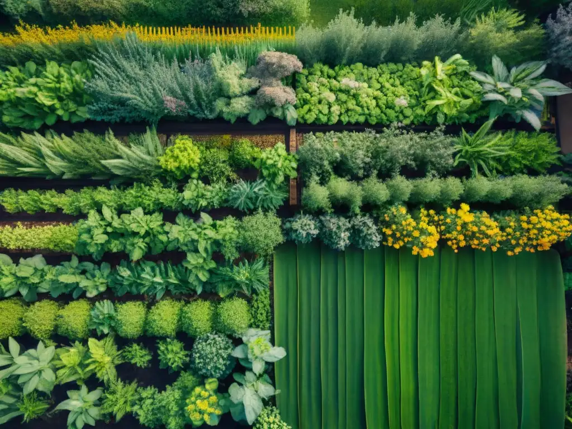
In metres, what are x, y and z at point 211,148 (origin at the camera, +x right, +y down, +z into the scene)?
(-1.60, -1.42, 7.88)

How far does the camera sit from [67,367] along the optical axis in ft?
23.7

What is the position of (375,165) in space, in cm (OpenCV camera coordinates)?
(187, -104, 767)

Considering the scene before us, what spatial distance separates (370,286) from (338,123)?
3.62m

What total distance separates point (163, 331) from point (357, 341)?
13.2ft

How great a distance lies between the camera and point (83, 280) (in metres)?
7.51

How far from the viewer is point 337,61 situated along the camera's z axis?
8.02 meters

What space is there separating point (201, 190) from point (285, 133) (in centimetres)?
227

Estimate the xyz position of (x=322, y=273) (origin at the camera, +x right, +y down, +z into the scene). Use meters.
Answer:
(0.76, 1.24, 7.70)

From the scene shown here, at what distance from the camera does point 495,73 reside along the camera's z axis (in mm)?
7730

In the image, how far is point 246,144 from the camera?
7723mm

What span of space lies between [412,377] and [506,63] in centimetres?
709

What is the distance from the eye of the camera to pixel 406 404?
758 cm

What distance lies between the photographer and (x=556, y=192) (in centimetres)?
730

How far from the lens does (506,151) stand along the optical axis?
7633 millimetres

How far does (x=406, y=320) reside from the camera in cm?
768

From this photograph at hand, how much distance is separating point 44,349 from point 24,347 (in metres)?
1.15

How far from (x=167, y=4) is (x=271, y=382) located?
878 centimetres
